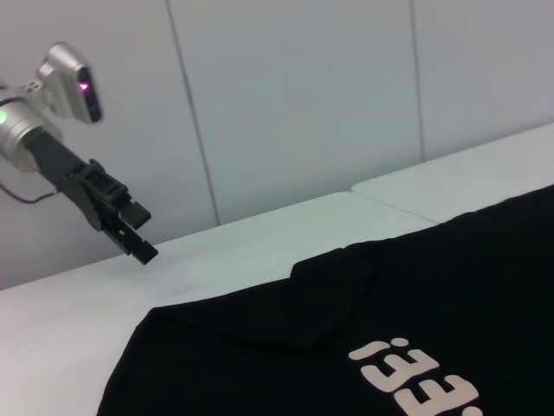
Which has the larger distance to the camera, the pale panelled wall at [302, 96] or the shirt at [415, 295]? That would be the pale panelled wall.
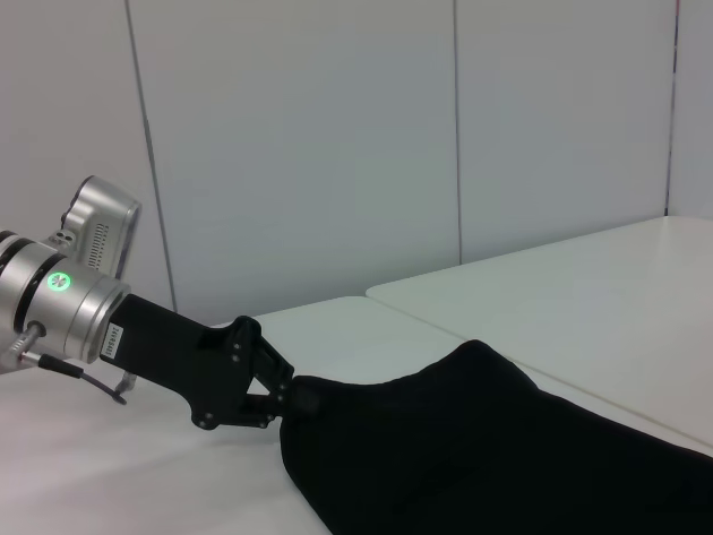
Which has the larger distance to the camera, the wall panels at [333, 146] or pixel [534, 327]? That would be the wall panels at [333, 146].
